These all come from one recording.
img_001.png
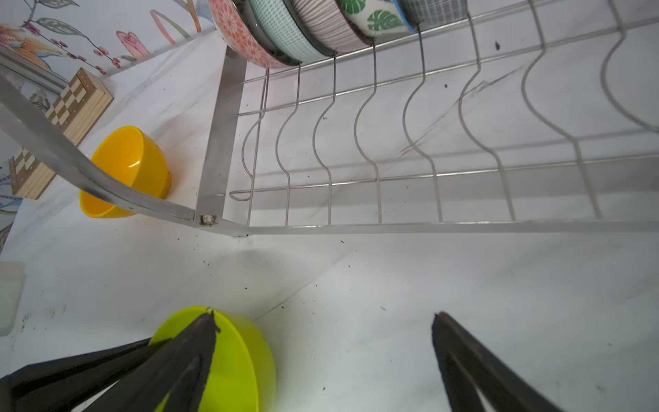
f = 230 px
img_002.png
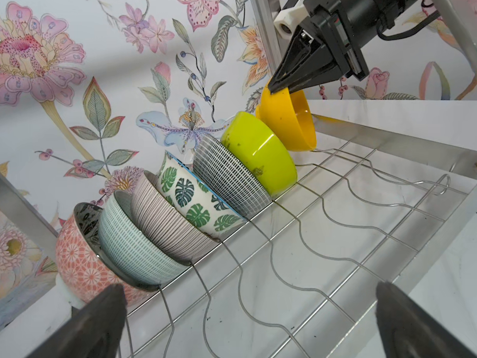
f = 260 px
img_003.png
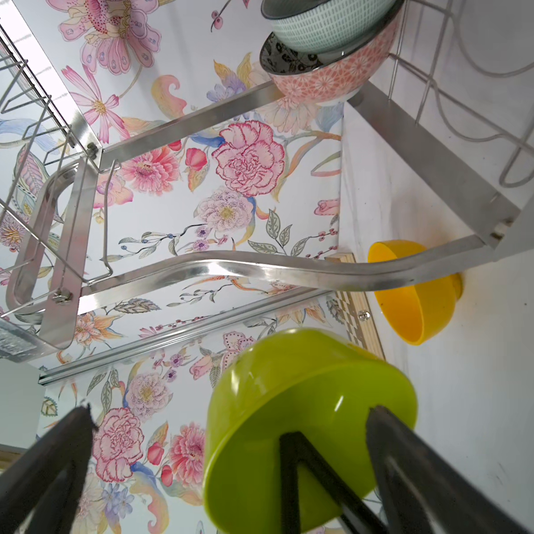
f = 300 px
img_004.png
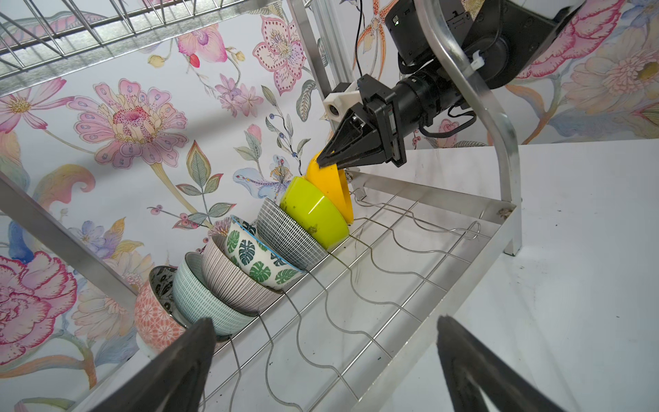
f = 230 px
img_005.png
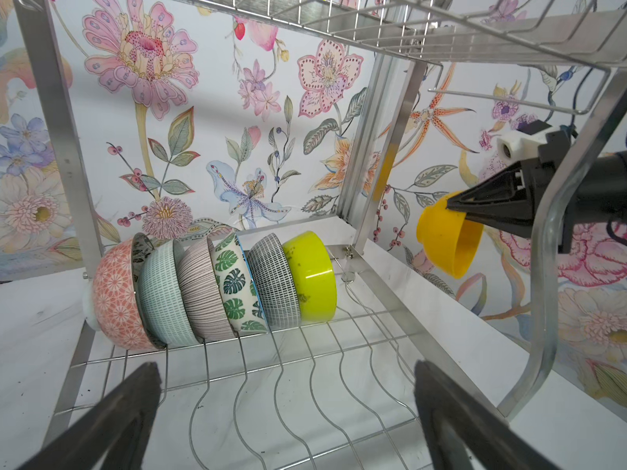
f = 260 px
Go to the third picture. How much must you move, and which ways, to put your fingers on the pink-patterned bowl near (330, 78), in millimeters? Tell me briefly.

Move the gripper 85 mm to the right, 97 mm up and 201 mm forward.

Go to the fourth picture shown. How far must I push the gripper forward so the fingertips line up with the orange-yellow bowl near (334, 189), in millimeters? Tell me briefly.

About 218 mm.

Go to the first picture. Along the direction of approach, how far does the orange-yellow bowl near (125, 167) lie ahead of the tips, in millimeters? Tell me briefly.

About 244 mm, forward only.

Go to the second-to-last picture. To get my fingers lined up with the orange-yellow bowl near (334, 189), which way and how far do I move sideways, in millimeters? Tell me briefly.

Should be 15 mm to the right.

